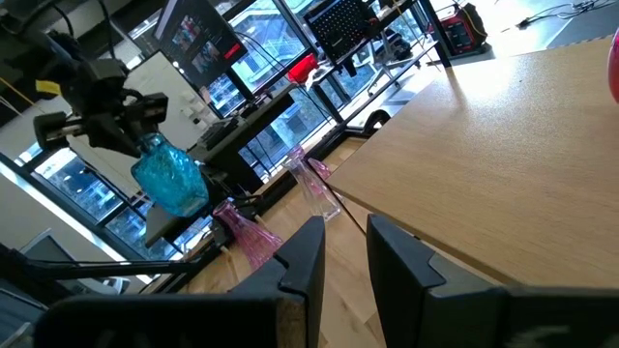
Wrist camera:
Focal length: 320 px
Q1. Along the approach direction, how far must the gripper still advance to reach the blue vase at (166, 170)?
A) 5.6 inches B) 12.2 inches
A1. B

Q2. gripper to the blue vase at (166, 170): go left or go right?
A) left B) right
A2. A

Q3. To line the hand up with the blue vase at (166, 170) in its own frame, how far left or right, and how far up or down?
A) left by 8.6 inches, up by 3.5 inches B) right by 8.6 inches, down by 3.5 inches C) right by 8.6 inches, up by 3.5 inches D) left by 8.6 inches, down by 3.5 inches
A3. D

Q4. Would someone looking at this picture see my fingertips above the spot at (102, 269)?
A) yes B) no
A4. A

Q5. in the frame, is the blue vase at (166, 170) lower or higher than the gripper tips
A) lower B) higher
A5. B

